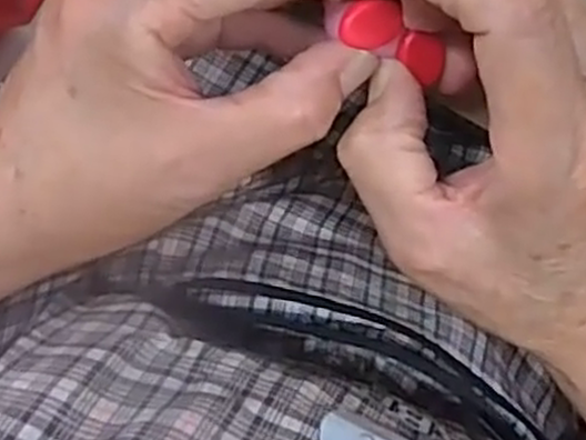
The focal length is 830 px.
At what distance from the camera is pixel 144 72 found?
19.7 centimetres

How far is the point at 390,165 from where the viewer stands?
0.209 m

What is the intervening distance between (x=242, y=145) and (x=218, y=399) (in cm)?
6.5

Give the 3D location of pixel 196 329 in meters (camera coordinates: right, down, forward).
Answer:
(-0.033, 0.038, 0.305)

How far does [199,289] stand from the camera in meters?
0.305

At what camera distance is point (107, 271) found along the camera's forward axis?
313 mm

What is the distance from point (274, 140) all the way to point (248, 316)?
4.42 inches

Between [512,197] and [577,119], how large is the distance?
0.024m

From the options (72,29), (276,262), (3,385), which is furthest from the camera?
(276,262)

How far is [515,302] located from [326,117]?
0.069 m

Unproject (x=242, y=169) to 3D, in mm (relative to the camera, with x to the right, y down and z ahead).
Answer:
(-12, -13, 212)

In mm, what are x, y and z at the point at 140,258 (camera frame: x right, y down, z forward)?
(-56, 13, 317)

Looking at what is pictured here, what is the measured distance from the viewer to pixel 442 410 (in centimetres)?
31.7

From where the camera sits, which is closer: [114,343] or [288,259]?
[114,343]

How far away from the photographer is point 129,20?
0.623 feet

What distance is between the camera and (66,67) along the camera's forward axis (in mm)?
199

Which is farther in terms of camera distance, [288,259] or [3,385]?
[288,259]

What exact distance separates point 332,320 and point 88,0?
16.3 cm

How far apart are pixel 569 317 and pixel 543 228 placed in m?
0.038

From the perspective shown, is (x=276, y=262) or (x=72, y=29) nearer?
(x=72, y=29)

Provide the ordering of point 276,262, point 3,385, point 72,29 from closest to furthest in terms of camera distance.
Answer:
point 72,29, point 3,385, point 276,262

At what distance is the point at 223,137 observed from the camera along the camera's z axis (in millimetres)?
207

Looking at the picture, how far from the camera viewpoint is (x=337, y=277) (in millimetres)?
317
